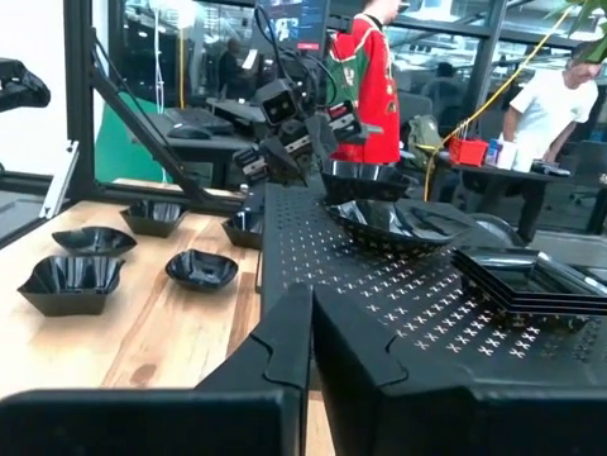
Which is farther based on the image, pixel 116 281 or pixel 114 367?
pixel 116 281

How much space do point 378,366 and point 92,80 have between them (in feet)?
2.473

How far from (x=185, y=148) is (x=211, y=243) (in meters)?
0.575

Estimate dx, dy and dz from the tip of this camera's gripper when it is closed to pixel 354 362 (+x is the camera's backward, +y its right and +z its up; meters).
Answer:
(0.043, 0.005, -0.003)

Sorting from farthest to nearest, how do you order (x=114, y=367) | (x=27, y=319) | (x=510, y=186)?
(x=510, y=186) > (x=27, y=319) > (x=114, y=367)

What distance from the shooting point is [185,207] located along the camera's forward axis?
73.8 cm

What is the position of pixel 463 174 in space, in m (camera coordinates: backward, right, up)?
(-2.633, 0.997, 0.337)

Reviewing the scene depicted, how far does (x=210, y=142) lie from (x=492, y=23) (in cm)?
302.8

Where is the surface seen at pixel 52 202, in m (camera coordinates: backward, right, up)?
(-0.646, -0.415, 0.043)

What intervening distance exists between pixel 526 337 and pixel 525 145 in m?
2.627

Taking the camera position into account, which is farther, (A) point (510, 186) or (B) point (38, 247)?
(A) point (510, 186)

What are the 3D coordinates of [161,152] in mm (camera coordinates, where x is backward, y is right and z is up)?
(-712, -254, 134)

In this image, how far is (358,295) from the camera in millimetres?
236

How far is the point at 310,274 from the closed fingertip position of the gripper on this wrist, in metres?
0.143

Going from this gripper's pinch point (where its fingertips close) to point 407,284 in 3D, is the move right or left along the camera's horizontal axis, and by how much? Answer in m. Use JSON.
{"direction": "right", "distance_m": 0.062}

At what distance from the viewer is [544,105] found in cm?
243.9

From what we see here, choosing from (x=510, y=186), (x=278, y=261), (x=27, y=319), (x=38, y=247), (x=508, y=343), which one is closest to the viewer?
(x=508, y=343)

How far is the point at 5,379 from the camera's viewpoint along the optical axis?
0.307 m

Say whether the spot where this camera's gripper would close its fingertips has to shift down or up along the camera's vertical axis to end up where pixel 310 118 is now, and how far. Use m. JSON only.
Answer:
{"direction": "up", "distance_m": 0.168}

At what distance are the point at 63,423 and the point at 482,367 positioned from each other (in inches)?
7.49

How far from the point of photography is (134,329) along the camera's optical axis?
391mm

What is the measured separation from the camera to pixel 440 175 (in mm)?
2709

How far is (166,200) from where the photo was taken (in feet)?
2.412

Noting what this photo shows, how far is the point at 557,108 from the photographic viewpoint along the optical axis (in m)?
2.435

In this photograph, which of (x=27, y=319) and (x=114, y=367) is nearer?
(x=114, y=367)

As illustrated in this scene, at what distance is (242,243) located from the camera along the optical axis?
2.043 feet

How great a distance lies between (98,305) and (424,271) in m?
0.316
